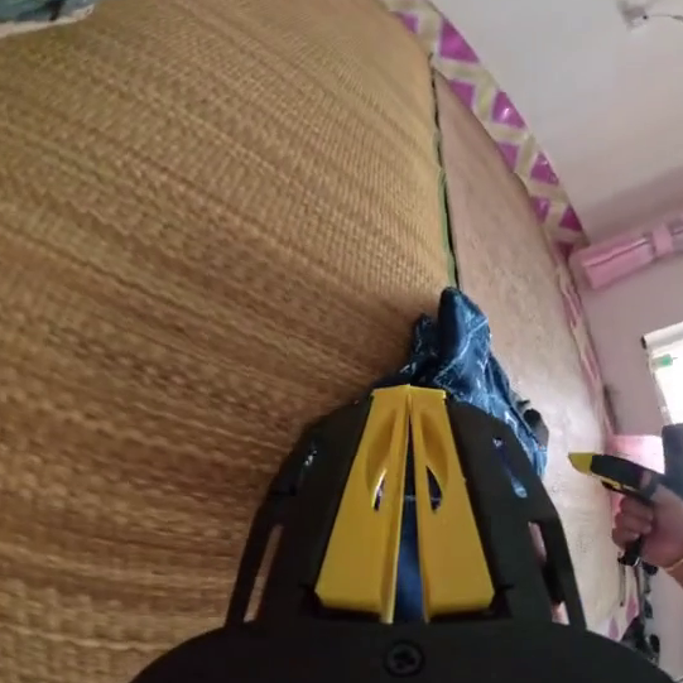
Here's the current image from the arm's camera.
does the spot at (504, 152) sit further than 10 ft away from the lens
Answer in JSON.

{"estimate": false}

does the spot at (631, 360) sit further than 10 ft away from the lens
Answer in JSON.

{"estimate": false}

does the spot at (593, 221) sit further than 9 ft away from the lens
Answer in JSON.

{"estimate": false}

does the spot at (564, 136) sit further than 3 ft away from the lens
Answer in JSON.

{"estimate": true}

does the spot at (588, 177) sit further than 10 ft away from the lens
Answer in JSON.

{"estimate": false}

